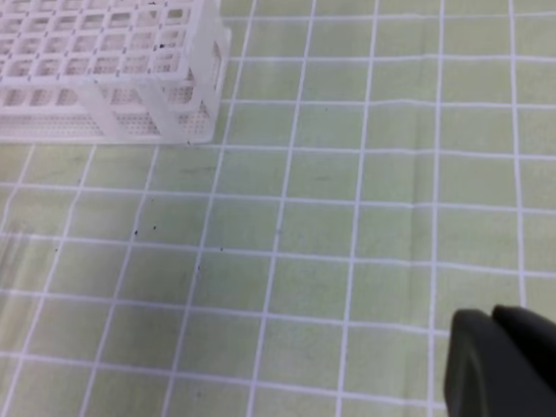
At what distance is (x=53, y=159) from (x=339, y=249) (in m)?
0.218

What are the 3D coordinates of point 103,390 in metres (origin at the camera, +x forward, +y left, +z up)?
(0.340, 0.101, -0.105)

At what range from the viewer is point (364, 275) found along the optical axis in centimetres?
35.3

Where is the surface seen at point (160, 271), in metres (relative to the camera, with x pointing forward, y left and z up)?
(0.373, 0.074, -0.040)

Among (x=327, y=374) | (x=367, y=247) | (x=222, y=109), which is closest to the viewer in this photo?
(x=327, y=374)

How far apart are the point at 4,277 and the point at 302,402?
0.692ft

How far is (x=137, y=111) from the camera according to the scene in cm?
39.3

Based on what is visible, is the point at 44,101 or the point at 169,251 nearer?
the point at 169,251

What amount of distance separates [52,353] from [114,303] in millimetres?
46

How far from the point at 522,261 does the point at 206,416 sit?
19.8 cm

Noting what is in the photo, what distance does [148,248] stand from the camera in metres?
0.383

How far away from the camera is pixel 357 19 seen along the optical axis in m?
0.454

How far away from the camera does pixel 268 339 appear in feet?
1.121

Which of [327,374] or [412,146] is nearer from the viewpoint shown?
[327,374]

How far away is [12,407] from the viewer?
0.342m

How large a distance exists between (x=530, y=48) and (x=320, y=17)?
15.1cm

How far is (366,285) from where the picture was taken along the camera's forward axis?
35.0 cm

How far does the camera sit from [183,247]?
379 millimetres

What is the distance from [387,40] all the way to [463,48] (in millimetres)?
52

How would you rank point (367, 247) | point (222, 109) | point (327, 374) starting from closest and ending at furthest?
1. point (327, 374)
2. point (367, 247)
3. point (222, 109)

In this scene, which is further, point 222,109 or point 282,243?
point 222,109

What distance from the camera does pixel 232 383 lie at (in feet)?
1.091

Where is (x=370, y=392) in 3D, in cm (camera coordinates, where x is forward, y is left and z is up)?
(31.9, -4.9, -9.9)
